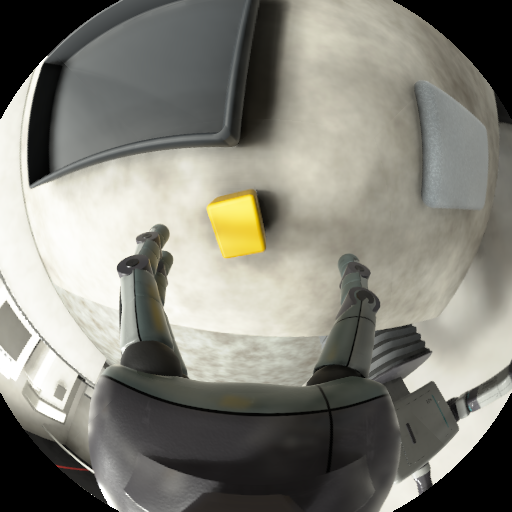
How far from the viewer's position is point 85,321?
1926 mm

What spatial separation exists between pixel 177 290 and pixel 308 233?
0.583 feet

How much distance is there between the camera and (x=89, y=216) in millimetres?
158

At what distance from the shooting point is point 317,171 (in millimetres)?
140

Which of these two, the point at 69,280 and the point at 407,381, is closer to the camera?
the point at 69,280

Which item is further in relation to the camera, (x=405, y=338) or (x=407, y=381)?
(x=407, y=381)

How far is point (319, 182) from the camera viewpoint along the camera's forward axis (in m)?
0.145

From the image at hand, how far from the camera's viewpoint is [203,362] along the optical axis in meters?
2.065

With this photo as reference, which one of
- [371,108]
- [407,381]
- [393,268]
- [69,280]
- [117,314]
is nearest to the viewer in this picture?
[371,108]

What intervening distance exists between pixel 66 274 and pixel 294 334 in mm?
483

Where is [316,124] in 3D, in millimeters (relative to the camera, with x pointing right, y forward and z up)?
(53, 117, 116)

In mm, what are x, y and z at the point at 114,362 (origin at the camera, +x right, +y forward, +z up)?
(-3636, 2836, -2736)

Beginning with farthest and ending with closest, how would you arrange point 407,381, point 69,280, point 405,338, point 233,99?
point 407,381
point 405,338
point 69,280
point 233,99

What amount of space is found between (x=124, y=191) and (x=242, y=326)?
24.0 centimetres

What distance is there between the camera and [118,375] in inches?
0.91

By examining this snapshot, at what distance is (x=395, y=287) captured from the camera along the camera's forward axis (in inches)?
8.30

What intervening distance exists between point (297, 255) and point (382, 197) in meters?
0.117

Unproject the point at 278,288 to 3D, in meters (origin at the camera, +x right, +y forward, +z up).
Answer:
(0.027, 0.208, -0.039)

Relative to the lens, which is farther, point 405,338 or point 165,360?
point 405,338

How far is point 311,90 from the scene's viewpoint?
0.099m

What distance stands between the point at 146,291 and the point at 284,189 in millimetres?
137

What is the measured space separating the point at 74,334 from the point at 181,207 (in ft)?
14.337

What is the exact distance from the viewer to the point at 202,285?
20.8 cm
